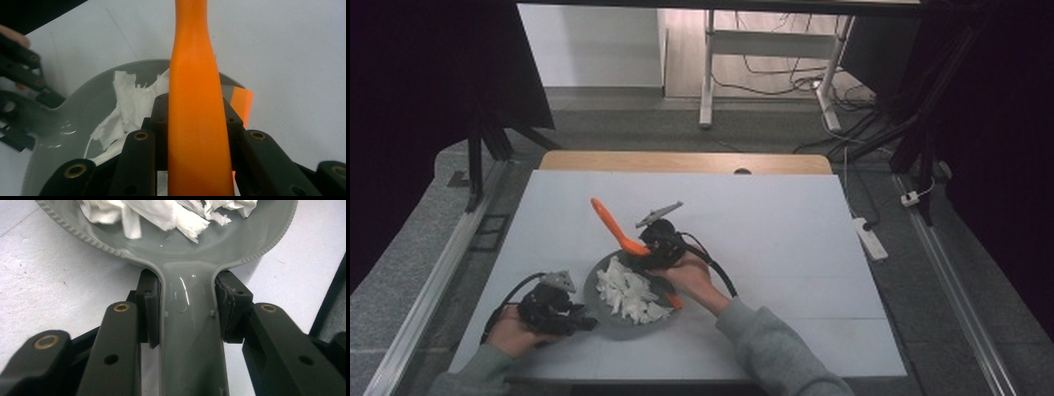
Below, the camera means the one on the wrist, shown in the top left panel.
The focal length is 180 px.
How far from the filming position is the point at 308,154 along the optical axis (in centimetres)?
12.3

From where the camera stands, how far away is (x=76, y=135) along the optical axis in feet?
0.598

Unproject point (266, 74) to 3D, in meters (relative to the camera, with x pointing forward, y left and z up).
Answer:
(0.156, -0.083, 0.020)

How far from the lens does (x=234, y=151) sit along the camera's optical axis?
0.079m

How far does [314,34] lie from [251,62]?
6.2 centimetres

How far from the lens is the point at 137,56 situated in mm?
207

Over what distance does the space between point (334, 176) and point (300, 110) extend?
9.8cm

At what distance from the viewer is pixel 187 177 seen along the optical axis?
0.065 metres

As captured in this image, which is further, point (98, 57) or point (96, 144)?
point (98, 57)

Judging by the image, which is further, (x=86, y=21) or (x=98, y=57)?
(x=86, y=21)

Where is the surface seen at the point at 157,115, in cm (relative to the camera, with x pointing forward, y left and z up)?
(8.7, 0.7, -0.9)

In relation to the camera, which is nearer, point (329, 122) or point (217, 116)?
point (217, 116)

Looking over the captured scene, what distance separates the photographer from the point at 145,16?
23.3cm

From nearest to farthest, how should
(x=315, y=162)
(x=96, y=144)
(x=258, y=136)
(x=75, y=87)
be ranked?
(x=258, y=136)
(x=315, y=162)
(x=96, y=144)
(x=75, y=87)

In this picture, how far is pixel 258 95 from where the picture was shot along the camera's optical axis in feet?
0.491

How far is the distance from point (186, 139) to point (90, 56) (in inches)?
8.02

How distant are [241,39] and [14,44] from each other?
0.213m

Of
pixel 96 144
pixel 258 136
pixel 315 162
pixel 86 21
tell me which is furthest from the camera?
pixel 86 21

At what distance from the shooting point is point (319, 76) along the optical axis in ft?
0.473

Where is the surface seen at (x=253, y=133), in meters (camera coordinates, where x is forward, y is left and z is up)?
(0.074, -0.034, -0.015)

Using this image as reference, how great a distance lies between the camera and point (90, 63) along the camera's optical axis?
22.0 centimetres

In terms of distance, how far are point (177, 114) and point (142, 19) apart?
19.7 centimetres

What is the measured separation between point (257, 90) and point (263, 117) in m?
0.025
